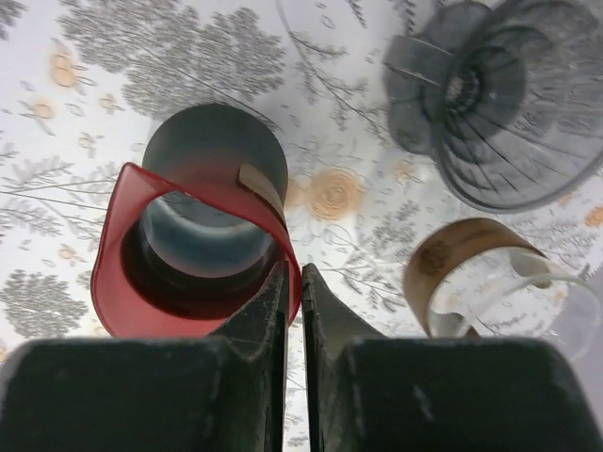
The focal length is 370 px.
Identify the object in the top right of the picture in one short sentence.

It is a clear grey, ribbed, cone-shaped dripper.

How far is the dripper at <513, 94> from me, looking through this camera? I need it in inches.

8.7 inches

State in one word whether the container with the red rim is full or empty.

Empty

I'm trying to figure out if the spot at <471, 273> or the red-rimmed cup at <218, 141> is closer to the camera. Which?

the spot at <471, 273>

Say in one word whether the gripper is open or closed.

Closed

